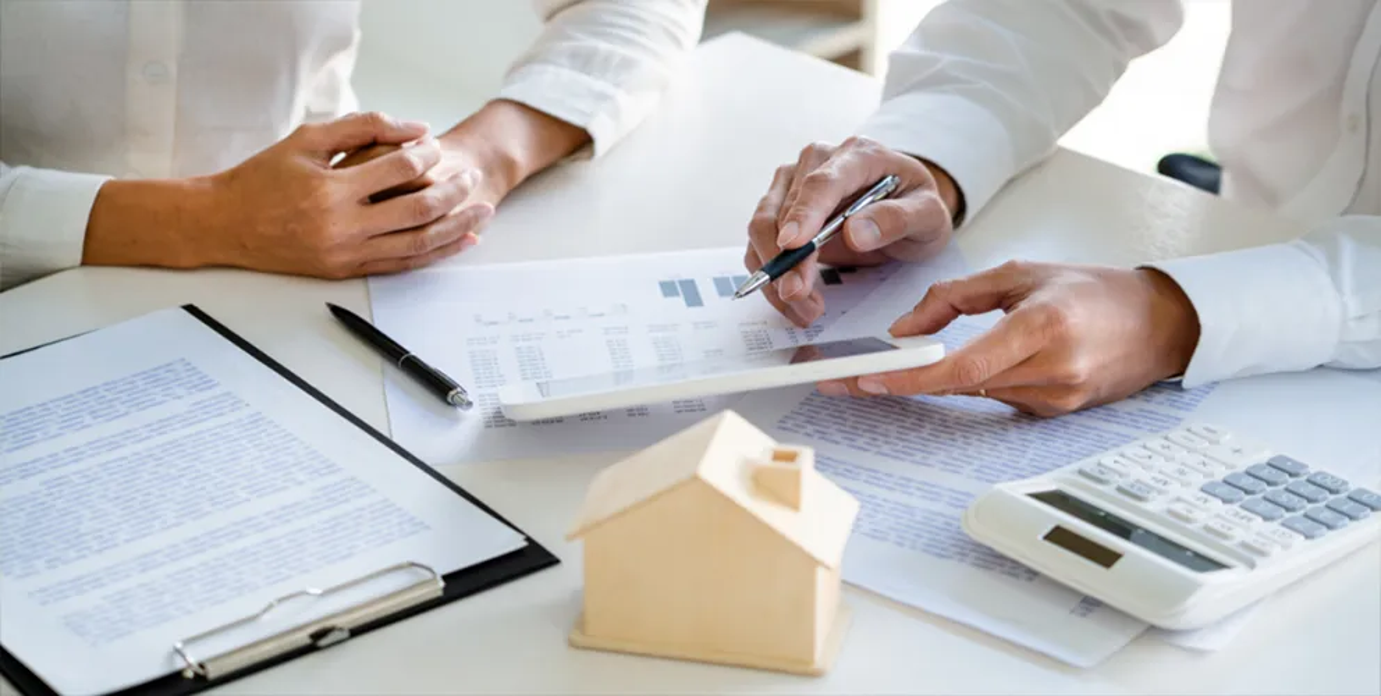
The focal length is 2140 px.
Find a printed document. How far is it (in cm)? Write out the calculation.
Position in the image: (574, 343)
Opposite edges: (386, 372), (891, 267)
Apparent size = sqrt((891 - 386)^2 + (372 - 267)^2) = 516 px
Real size ≈ 27.4 cm
Depth = focal length * real size / apparent size = 2140 * 27.4 / 516 = 113.6 cm
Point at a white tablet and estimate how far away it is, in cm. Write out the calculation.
Position in the image: (716, 375)
Opposite edges: (503, 404), (941, 345)
Apparent size = sqrt((941 - 503)^2 + (404 - 345)^2) = 442 px
Real size ≈ 20.7 cm
Depth = focal length * real size / apparent size = 2140 * 20.7 / 442 = 100.2 cm
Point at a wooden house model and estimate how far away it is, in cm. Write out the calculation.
Position in the image: (716, 553)
Opposite edges: (568, 536), (841, 558)
Apparent size = sqrt((841 - 568)^2 + (558 - 536)^2) = 274 px
Real size ≈ 11.2 cm
Depth = focal length * real size / apparent size = 2140 * 11.2 / 274 = 87.5 cm
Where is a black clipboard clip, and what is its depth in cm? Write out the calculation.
Position in the image: (312, 628)
Opposite edges: (184, 667), (440, 578)
Apparent size = sqrt((440 - 184)^2 + (667 - 578)^2) = 271 px
Real size ≈ 11.4 cm
Depth = focal length * real size / apparent size = 2140 * 11.4 / 271 = 90.0 cm
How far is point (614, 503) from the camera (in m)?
0.875
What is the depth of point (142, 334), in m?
1.117
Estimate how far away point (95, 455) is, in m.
1.006
